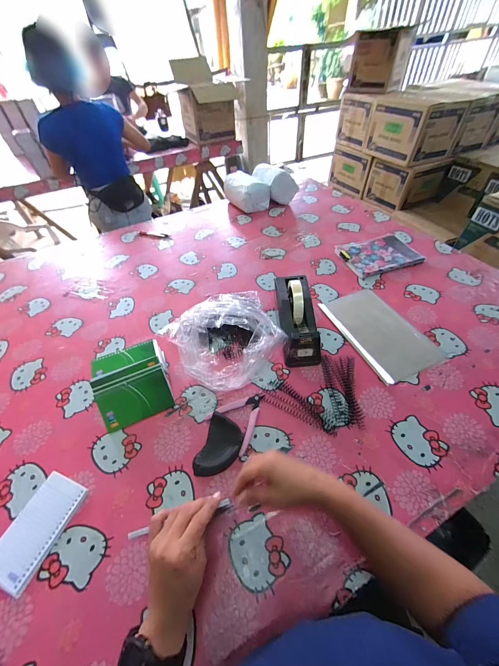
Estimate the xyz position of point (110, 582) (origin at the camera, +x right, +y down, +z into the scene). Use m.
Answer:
(-0.194, 0.347, 0.356)

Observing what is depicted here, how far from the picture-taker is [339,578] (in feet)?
1.135

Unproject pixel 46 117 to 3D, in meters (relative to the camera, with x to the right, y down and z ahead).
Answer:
(-0.906, -0.960, 1.142)

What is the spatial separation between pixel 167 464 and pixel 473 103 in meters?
2.306

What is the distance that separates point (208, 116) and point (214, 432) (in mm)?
1927

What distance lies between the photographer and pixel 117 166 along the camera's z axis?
1.365 m

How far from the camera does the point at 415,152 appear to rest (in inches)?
60.11

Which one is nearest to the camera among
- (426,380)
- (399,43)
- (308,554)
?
(308,554)

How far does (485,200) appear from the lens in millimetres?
1211

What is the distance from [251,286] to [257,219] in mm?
399

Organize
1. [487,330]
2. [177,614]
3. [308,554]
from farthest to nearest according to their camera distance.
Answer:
[487,330], [308,554], [177,614]

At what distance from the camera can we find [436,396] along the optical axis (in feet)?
1.610

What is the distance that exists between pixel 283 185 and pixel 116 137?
971 millimetres

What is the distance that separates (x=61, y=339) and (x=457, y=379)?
91.4 centimetres

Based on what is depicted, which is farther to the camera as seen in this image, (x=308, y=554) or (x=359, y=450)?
(x=359, y=450)

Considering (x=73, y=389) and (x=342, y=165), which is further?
(x=342, y=165)

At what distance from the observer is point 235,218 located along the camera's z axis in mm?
1023

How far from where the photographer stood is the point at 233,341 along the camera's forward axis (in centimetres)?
60.7

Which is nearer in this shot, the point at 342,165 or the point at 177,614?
the point at 177,614

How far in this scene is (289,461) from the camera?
1.142 feet

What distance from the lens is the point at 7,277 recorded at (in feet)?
2.804

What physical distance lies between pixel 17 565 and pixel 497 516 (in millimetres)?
1517

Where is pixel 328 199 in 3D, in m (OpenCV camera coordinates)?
(0.333, -0.563, 1.082)
